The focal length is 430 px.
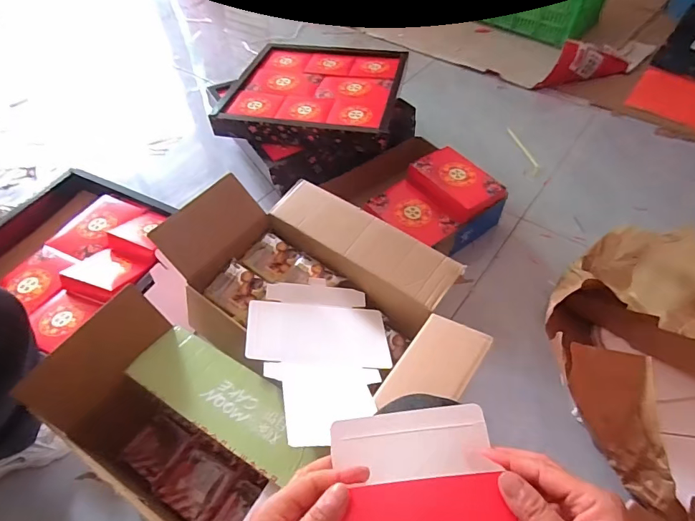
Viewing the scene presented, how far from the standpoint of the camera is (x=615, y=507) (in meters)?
0.27

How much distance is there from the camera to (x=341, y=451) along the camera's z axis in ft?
1.16

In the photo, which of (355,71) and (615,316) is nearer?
(615,316)

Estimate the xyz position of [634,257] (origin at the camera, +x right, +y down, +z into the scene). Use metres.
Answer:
(0.664, -0.006, 1.001)

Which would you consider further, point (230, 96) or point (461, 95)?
point (461, 95)

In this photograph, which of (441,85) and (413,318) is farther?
(441,85)

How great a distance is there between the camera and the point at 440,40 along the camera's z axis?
1.74 metres

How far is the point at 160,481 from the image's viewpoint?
2.218 feet

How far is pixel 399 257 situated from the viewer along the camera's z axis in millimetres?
765

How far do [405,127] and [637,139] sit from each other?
72.6 centimetres

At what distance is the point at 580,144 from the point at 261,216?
1.03 m

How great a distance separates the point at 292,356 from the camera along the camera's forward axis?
26.52 inches

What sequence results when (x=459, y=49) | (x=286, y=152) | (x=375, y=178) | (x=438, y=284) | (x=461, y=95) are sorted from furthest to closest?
(x=459, y=49) → (x=461, y=95) → (x=375, y=178) → (x=286, y=152) → (x=438, y=284)

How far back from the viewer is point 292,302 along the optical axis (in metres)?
0.76

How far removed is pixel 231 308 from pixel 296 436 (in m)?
0.34

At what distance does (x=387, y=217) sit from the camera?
1.01 meters

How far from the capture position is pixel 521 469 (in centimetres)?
30.4

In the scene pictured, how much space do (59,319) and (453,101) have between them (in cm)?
132.5

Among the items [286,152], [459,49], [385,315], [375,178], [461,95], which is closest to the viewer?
[385,315]

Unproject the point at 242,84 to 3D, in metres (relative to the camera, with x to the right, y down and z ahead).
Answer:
(-0.289, -0.486, 1.190)

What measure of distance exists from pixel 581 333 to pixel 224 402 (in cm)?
71.3

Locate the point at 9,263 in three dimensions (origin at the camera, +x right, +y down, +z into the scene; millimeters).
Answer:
(-836, 8, 1070)

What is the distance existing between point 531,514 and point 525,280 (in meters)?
0.81
